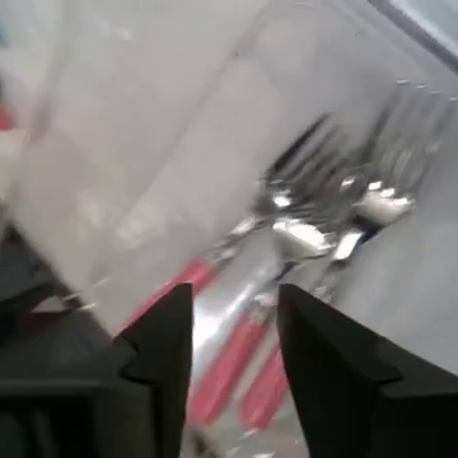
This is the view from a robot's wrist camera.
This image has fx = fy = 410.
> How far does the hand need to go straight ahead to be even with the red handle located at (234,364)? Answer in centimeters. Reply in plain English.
To be level with the red handle located at (234,364), the gripper must still advance 9.0 centimeters.
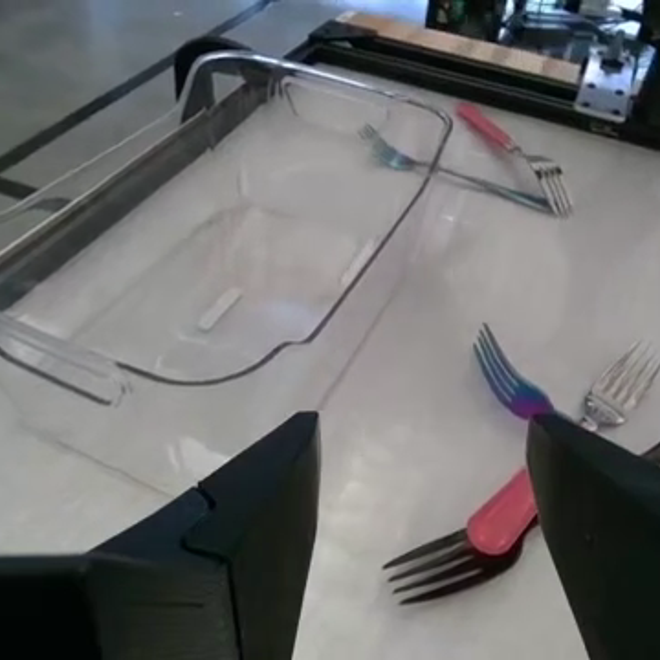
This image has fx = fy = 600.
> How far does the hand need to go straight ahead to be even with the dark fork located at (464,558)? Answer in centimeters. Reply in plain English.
To be level with the dark fork located at (464,558), the gripper must still advance 13.3 centimeters.
